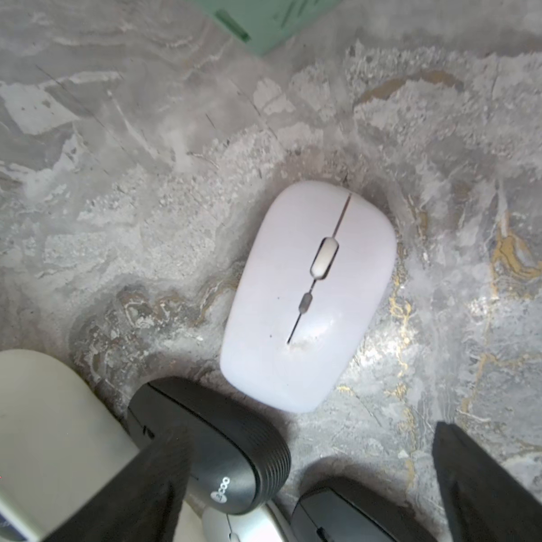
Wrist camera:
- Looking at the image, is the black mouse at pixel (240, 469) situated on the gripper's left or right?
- left
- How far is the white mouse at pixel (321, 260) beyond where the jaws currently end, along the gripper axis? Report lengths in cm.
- 4.4 cm
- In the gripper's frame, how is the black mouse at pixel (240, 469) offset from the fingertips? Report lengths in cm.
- 3.9 cm left / 6.8 cm down / 3.3 cm forward
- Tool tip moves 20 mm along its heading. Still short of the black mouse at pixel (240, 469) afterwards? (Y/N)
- Y
